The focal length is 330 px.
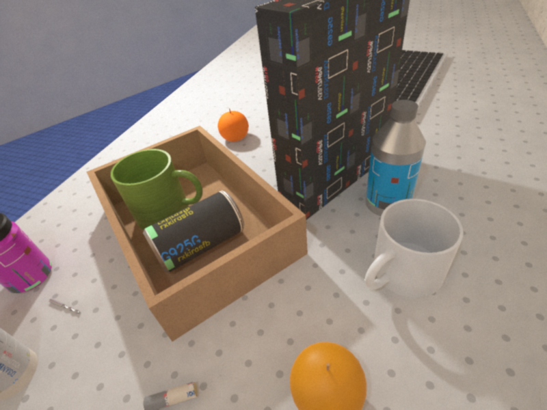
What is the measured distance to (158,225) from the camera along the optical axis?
424 millimetres

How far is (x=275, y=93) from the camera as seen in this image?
0.387 m

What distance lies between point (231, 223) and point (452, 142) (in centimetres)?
43.7

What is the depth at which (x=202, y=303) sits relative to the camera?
37.5 centimetres

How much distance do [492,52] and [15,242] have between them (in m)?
1.103

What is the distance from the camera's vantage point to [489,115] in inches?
25.72

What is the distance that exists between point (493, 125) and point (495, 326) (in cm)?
43.1

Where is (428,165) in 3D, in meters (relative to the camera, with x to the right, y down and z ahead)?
(0.264, -0.068, 0.563)

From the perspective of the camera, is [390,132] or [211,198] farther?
[211,198]

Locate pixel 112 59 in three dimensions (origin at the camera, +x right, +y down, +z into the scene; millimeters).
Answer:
(-1185, -1069, 2433)

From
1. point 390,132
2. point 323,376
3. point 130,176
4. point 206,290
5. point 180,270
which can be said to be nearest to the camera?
point 323,376

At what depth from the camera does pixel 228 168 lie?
53.9cm

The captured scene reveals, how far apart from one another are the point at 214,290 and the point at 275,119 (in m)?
0.219

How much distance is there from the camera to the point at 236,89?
86.7cm

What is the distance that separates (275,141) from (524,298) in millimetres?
346

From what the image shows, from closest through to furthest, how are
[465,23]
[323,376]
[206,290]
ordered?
1. [323,376]
2. [206,290]
3. [465,23]

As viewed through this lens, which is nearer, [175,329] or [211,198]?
[175,329]

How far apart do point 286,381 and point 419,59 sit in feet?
2.743

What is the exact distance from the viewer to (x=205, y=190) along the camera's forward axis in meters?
0.571

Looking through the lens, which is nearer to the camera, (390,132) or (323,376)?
(323,376)

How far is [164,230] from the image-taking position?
416 mm

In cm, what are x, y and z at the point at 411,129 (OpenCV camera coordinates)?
(16.8, -9.2, 40.3)

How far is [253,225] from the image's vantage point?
497mm
